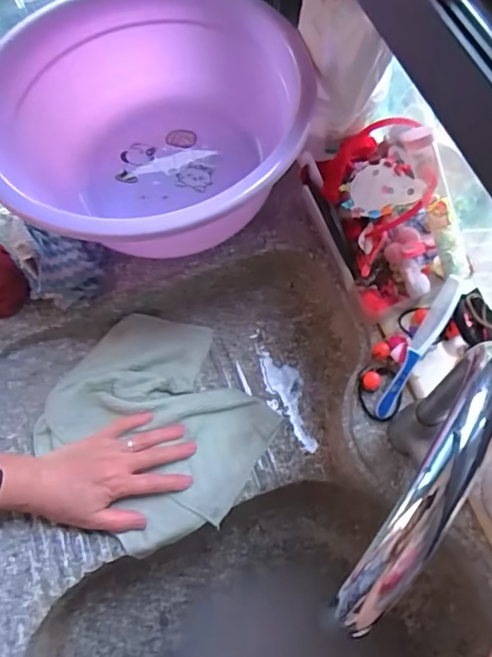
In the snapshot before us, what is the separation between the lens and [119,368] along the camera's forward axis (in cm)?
67.4

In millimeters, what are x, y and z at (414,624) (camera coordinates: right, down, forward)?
(223, 387, 666)

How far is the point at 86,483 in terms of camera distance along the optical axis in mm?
586

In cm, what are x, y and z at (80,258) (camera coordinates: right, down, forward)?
(-20.4, -8.9, 65.4)

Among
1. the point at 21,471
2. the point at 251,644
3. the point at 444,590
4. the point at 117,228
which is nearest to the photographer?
the point at 117,228

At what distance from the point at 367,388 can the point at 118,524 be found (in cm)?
31.8

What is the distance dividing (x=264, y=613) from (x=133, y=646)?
0.563 ft

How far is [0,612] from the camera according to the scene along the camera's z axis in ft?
1.833

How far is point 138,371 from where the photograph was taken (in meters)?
0.673

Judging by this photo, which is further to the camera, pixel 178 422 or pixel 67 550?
pixel 178 422

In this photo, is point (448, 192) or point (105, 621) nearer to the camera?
point (448, 192)

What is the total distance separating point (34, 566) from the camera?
0.585 meters

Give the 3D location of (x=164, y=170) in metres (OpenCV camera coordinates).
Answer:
(-0.120, -0.239, 0.763)

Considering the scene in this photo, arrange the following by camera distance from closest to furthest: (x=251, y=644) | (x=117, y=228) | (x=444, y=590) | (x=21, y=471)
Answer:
(x=117, y=228) → (x=21, y=471) → (x=444, y=590) → (x=251, y=644)

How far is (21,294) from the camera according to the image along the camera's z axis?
67.3 cm

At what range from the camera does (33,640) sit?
1.838 ft

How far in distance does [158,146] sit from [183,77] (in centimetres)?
11.5

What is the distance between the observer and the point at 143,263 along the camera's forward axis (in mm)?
686

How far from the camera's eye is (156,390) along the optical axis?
25.86 inches

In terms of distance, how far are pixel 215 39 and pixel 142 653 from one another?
0.840 m

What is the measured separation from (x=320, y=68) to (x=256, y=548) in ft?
2.121

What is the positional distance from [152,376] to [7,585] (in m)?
0.259

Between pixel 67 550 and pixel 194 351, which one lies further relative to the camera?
pixel 194 351
